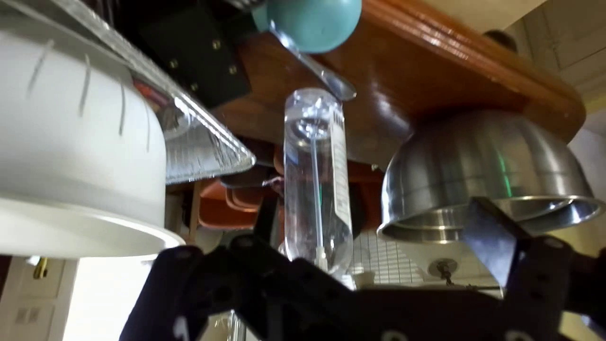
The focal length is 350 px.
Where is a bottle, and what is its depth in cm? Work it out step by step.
Location: (316, 180)
Endpoints: (283, 183), (348, 183)
Span in pixels = 348 - 283 = 65 px
True span ≈ 6.6 cm
Distance from the camera = focal length * true span / span in pixels = 350 * 6.6 / 65 = 35.5 cm
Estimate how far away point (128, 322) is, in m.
0.083
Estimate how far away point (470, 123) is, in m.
0.398
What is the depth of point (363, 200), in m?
2.062
